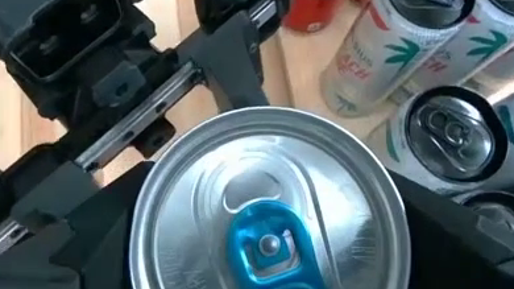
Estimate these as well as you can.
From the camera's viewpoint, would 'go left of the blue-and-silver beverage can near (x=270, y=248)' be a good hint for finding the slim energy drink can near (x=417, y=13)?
No

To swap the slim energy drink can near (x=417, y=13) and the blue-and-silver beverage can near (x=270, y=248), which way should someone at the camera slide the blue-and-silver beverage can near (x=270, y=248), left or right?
Right

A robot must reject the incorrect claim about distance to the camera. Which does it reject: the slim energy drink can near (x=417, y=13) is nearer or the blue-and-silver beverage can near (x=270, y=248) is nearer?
The slim energy drink can is nearer

